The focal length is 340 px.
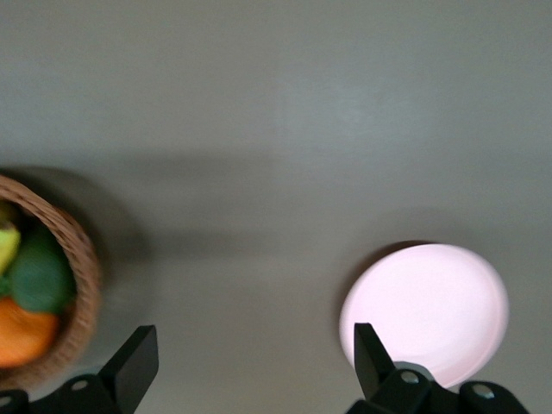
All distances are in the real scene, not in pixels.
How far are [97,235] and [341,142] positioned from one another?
0.304 metres

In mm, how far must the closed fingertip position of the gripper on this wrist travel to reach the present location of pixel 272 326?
273

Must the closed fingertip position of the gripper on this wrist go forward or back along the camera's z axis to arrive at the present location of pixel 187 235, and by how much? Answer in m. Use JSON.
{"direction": "forward", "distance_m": 0.231}

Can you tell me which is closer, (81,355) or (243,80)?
(243,80)

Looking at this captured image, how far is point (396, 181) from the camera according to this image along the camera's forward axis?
1.281ft

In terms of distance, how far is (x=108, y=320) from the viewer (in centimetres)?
41.3

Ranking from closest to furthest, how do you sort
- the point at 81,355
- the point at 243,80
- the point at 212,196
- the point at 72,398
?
1. the point at 72,398
2. the point at 243,80
3. the point at 212,196
4. the point at 81,355

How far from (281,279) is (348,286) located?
83 mm

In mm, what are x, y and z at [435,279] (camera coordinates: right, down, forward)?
(192, 88, 407)

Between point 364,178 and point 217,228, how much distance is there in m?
0.181

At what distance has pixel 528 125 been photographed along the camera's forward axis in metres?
0.383

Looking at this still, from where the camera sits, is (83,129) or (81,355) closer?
(83,129)

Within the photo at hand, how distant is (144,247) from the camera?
0.396 m

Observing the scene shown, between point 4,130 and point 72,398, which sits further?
point 4,130

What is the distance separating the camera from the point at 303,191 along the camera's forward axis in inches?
15.32

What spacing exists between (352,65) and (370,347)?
1.055 ft

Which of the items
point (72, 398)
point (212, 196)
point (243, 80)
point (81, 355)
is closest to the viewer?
point (72, 398)

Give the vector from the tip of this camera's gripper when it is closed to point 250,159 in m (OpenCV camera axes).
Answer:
(-0.021, -0.115, 0.216)

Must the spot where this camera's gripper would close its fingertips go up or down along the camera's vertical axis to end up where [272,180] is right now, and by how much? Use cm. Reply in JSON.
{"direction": "up", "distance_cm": 9.2}

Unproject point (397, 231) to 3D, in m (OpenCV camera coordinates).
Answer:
(0.144, 0.028, 0.402)

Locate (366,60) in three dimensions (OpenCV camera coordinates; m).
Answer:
(0.096, -0.162, 0.364)

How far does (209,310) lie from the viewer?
1.360ft

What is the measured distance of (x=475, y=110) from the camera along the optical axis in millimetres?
378

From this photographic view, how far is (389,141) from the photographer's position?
0.381 m

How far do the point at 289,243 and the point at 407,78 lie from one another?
230 millimetres

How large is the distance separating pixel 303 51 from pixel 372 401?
0.349 metres

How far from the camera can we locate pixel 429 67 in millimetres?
367
